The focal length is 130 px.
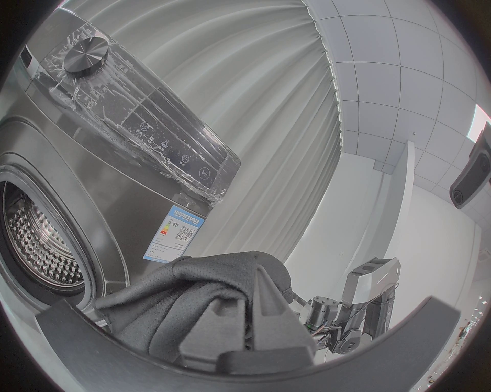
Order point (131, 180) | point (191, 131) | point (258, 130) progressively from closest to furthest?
point (131, 180) → point (191, 131) → point (258, 130)

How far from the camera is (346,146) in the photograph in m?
2.206

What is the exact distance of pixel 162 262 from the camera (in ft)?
0.662

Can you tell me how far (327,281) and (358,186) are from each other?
1.800 metres

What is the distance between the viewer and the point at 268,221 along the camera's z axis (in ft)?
3.986

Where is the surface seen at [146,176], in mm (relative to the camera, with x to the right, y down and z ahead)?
(-128, -25, 147)

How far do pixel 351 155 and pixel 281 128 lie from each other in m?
2.443

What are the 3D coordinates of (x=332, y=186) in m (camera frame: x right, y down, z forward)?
(1.683, -0.177, 2.294)

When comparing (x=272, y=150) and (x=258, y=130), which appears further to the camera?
(x=272, y=150)

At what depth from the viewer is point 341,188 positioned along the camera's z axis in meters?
2.186

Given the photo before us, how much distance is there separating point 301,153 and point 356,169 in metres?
1.935

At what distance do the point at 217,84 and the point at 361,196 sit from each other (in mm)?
2751

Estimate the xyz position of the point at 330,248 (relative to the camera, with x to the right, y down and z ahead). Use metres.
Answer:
(1.455, 0.903, 1.935)

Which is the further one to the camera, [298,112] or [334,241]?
[334,241]

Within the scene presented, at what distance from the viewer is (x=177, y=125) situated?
15.2 centimetres

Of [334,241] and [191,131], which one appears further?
[334,241]

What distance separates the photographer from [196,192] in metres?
0.196

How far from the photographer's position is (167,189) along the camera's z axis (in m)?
0.172

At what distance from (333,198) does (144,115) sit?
2.739 meters

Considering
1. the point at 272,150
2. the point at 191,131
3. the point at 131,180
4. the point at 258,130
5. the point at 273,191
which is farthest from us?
the point at 273,191

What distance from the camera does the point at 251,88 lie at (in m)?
0.596

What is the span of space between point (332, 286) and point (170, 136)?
2.694 metres

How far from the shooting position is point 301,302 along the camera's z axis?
1.680m
